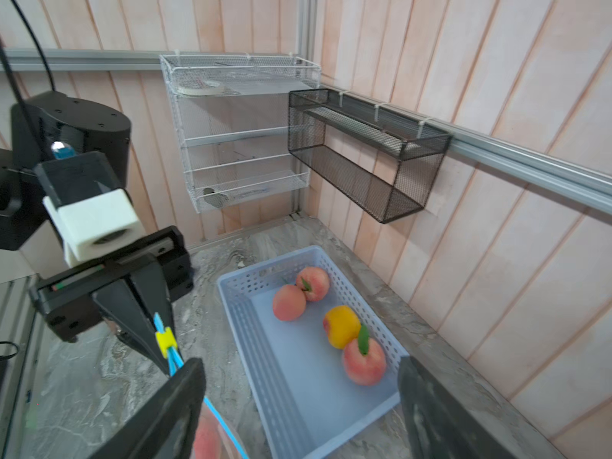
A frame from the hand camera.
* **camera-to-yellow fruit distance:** 50 centimeters
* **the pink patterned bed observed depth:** can't see any pink patterned bed
